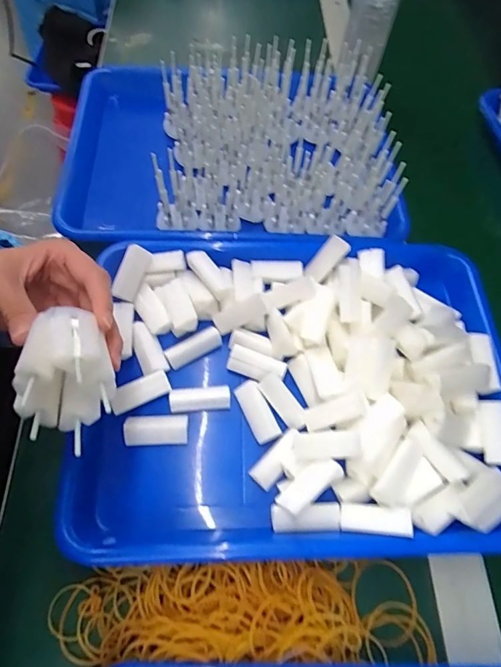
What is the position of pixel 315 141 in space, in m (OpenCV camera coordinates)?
(0.072, -0.213, 0.473)

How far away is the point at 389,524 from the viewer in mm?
279

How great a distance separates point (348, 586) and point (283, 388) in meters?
0.142

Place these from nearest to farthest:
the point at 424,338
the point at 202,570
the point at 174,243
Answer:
the point at 202,570 < the point at 424,338 < the point at 174,243

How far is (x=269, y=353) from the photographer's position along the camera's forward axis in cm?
34.0

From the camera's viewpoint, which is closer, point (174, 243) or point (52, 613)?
point (52, 613)

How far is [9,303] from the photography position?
248 mm

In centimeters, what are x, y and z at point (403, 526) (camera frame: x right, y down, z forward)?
(9.9, 12.5, 27.7)

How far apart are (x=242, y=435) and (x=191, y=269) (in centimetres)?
14.7

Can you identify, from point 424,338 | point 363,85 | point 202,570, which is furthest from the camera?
point 363,85

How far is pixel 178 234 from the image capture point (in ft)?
1.258

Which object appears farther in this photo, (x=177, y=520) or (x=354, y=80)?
(x=354, y=80)

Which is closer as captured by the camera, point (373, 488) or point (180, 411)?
point (373, 488)

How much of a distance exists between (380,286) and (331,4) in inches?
20.52

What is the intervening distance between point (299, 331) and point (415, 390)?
9.6 cm

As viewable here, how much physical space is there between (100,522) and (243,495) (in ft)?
0.324

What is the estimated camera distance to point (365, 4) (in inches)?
18.07

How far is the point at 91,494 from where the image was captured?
0.972 ft

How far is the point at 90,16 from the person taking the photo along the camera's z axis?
101.8 centimetres

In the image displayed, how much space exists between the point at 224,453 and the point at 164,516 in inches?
2.34

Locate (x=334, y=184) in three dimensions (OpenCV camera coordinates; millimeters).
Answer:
(87, -154, 440)

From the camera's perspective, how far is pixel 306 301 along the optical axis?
34.3 centimetres

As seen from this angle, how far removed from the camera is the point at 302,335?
1.107 feet
